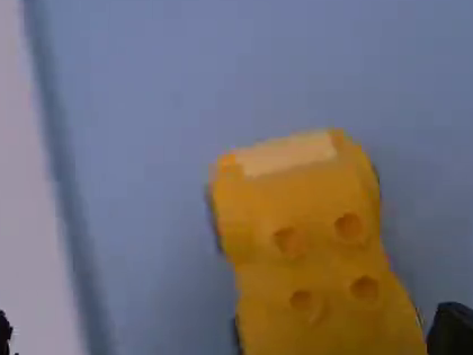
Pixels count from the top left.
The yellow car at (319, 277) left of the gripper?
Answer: no
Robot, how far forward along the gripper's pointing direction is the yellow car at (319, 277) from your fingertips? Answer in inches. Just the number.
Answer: 1.2
